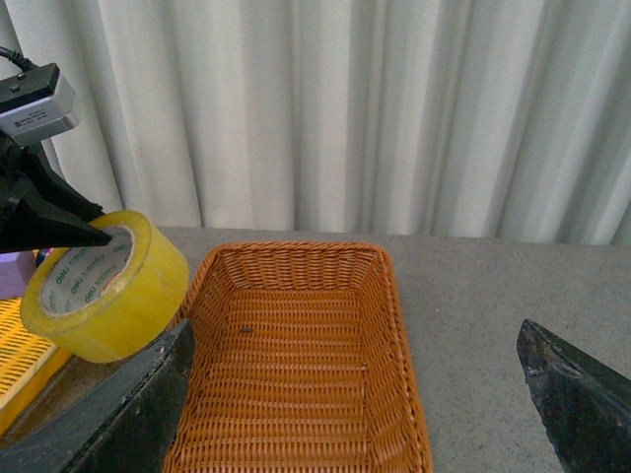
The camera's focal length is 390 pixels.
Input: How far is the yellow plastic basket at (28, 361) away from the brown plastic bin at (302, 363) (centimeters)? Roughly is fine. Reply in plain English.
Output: Close to 31 cm.
